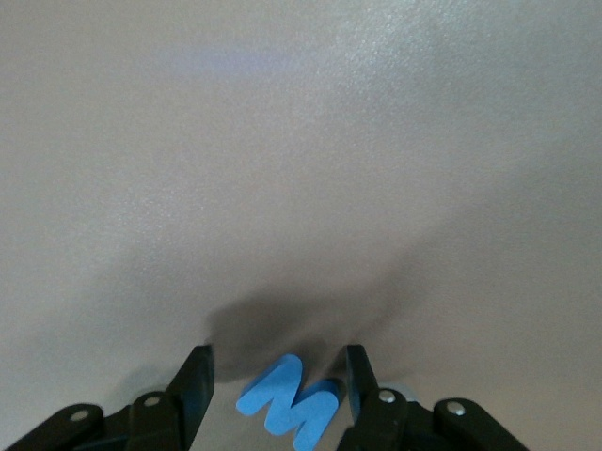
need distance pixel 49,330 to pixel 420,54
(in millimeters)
193mm
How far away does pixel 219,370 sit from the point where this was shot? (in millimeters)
158mm
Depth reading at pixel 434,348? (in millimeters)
151mm
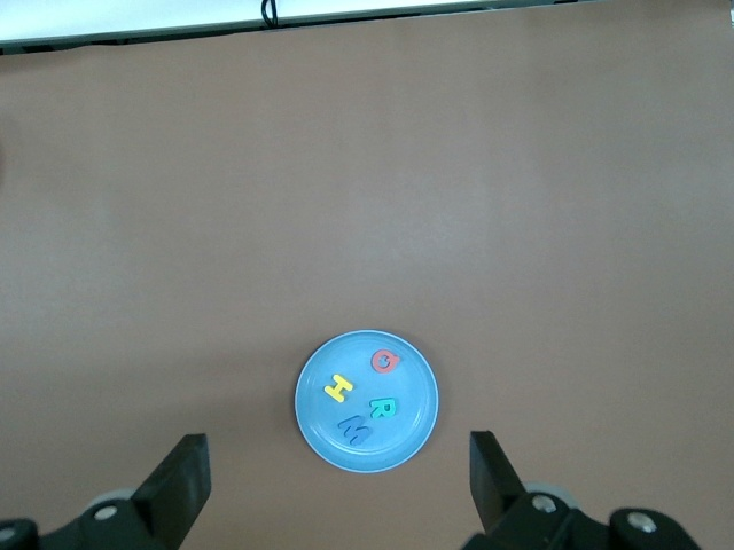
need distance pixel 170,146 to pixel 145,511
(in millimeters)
615mm
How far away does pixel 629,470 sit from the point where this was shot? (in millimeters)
643mm
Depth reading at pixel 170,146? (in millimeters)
627mm
